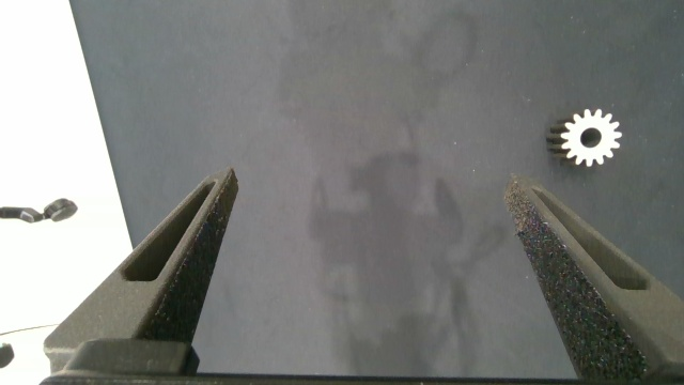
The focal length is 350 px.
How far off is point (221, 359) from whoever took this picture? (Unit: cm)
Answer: Somewhere near 34.8 cm.
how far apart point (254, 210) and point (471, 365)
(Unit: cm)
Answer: I get 24.7 cm.
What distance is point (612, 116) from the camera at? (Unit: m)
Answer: I'd estimate 0.280 m.
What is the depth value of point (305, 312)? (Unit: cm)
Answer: About 33.2 cm from the camera.
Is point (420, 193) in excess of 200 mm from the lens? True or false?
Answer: true
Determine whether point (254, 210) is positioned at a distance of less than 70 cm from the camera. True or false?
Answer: true
